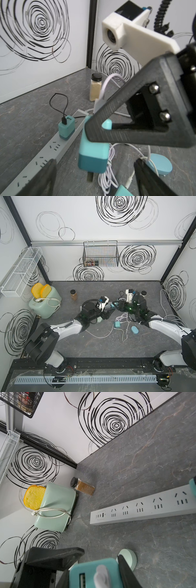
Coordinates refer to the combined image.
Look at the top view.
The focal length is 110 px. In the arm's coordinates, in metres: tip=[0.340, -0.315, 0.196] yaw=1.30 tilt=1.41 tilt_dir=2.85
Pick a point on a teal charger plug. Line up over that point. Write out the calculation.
Teal charger plug: at (92, 152)
Where the gripper would land: (94, 161)
Gap right in the image ≈ -0.004 m
Gap up in the image ≈ 0.000 m
Image right, in the arm's axes = (cos(yaw), sin(yaw)) = (cos(1.30), sin(1.30)) = (0.267, 0.964)
Image up, in the arm's axes = (-sin(yaw), cos(yaw)) = (-0.964, 0.267)
Move = gap right * image right + gap up * image up = -0.004 * (0.267, 0.964) + 0.000 * (-0.964, 0.267) = (-0.001, -0.004) m
Target = tip + move = (0.340, -0.315) + (-0.001, -0.004) = (0.339, -0.319) m
Length of the move = sqrt((-0.001)^2 + (-0.004)^2) = 0.004 m
Lined up before moving (within 0.02 m)? 0.004 < 0.02, so yes
